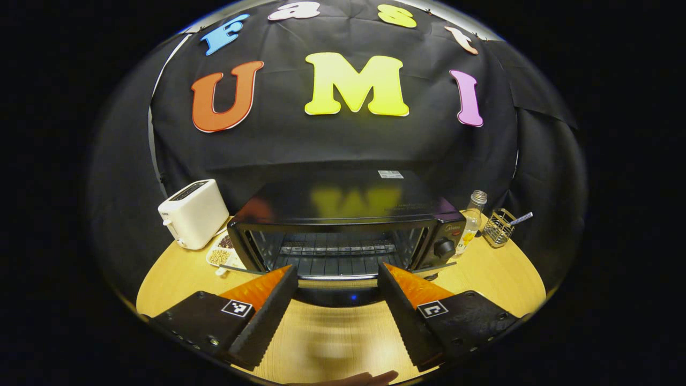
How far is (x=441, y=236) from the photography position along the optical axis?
0.190 meters

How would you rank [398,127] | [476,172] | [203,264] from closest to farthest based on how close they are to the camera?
[203,264], [398,127], [476,172]

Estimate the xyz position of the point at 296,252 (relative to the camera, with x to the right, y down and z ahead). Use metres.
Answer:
(-0.088, 0.125, 0.316)

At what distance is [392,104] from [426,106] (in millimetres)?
123

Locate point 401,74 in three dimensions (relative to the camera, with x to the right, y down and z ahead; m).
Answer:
(0.193, -0.445, 0.391)

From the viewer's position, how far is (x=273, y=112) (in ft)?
1.417

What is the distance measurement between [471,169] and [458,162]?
0.292 feet

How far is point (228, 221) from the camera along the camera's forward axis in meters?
0.473

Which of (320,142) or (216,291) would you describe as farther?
(320,142)

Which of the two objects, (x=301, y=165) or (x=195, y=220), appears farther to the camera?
(x=301, y=165)

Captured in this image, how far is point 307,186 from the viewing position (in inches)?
11.00

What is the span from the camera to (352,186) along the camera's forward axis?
0.911 feet

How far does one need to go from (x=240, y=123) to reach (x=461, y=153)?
30.61 inches

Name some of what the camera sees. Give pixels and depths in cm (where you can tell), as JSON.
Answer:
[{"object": "wooden table", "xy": [498, 268]}, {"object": "glass bottle", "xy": [471, 217]}, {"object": "knob", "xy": [444, 248], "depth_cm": 19.4}, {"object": "white toaster", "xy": [193, 213]}, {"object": "wire basket", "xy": [497, 229]}, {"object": "wire rack", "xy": [332, 252]}]

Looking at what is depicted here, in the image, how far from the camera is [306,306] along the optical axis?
0.241m

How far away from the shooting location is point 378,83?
0.410 meters

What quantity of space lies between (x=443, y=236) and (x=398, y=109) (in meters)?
0.447

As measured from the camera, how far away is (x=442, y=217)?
18.4cm
